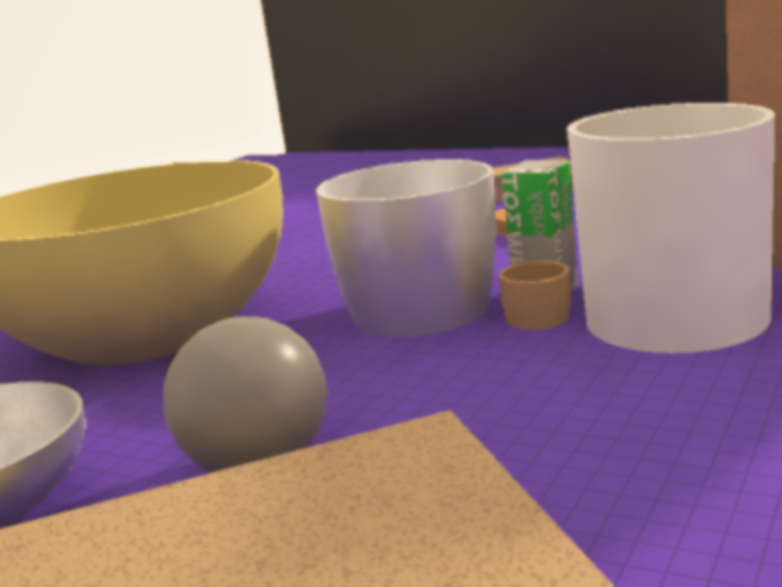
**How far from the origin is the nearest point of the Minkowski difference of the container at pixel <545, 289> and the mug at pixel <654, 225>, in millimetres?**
7 mm

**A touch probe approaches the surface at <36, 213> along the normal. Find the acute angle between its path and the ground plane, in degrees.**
5 degrees

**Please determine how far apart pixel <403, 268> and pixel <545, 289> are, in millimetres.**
67 mm

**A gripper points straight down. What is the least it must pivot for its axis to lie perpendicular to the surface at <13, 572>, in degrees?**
0 degrees

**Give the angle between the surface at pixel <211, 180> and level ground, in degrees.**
87 degrees

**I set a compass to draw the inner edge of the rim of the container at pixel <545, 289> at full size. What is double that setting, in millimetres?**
29 mm

